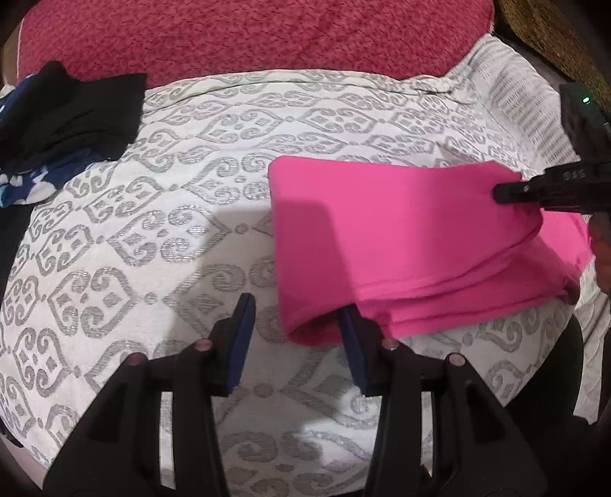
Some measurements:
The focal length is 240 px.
**Question:** Compute the depth of point (x=188, y=387) in camera coordinates. Roughly is fine. Don't use digits.
**Answer:** Five centimetres

**Question:** Compute the depth of the bright pink pants at (x=401, y=236) in camera coordinates. Roughly is fine. Don't use digits.
**Answer:** Fifteen centimetres

**Question:** Compute the depth of point (x=181, y=402) in camera coordinates. Roughly is fine. Don't use digits.
**Answer:** Five centimetres

